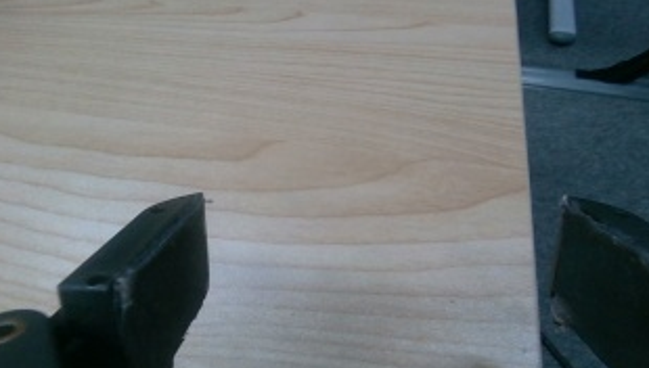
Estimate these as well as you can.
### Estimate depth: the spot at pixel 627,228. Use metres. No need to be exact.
0.08 m

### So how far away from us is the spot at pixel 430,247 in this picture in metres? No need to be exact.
0.14 m

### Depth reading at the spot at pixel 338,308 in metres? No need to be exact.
0.13 m

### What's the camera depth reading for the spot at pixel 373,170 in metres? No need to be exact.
0.17 m

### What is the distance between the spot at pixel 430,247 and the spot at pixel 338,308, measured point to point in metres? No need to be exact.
0.04 m

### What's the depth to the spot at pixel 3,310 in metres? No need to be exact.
0.14 m

